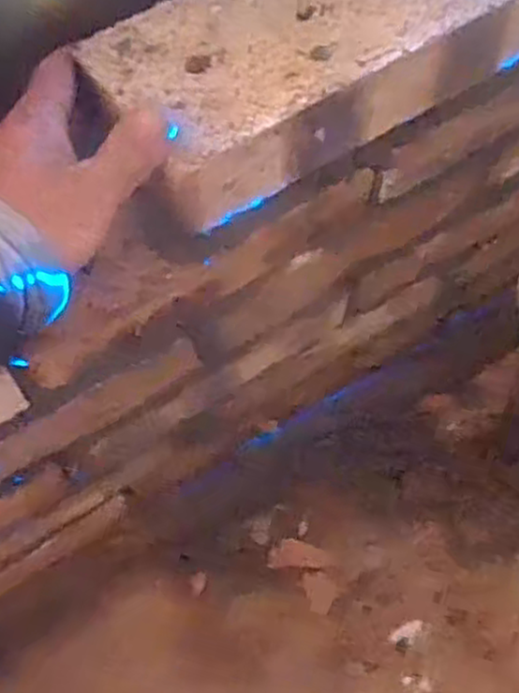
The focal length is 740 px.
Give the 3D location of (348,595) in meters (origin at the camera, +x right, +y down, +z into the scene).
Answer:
(0.080, 0.223, 0.647)

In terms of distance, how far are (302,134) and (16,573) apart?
428 millimetres

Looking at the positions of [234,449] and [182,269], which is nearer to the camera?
[182,269]

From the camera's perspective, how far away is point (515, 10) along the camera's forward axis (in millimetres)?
398

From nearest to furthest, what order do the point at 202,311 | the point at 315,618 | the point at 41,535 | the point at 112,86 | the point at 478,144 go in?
the point at 112,86 → the point at 202,311 → the point at 478,144 → the point at 41,535 → the point at 315,618

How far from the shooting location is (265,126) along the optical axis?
0.353 metres

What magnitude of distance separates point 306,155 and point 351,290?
195mm

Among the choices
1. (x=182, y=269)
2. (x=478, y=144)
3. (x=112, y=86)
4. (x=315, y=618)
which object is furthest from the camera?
(x=315, y=618)

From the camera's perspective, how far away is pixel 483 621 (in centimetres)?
64.6

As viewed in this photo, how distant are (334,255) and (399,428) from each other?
274 mm

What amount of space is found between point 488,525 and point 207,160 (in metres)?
0.491

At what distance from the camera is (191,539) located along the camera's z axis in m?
0.658

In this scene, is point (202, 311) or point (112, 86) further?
point (202, 311)

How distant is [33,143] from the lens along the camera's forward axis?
13.84 inches

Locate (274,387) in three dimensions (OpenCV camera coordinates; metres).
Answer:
(0.013, 0.036, 0.639)

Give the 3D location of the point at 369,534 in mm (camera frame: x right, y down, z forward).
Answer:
(103, 176, 679)

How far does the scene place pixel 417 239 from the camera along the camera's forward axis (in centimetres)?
56.7

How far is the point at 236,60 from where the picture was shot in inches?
14.73

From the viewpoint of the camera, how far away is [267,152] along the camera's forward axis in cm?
36.6

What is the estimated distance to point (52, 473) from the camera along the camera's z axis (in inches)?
19.51

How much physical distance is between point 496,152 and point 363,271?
0.124 meters

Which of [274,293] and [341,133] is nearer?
[341,133]

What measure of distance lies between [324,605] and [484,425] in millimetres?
238
